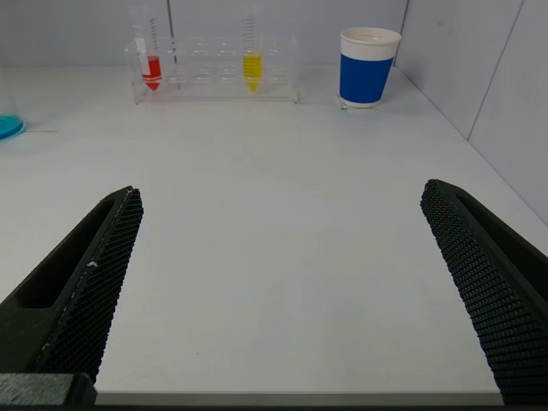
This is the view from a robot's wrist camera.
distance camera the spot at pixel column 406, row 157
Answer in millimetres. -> 423 millimetres
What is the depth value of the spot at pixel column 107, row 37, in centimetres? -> 63.9 centimetres
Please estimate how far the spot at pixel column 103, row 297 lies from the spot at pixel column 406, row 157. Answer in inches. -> 15.4 inches
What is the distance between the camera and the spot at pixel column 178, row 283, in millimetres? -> 268 millimetres
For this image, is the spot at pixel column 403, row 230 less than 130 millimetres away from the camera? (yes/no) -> no
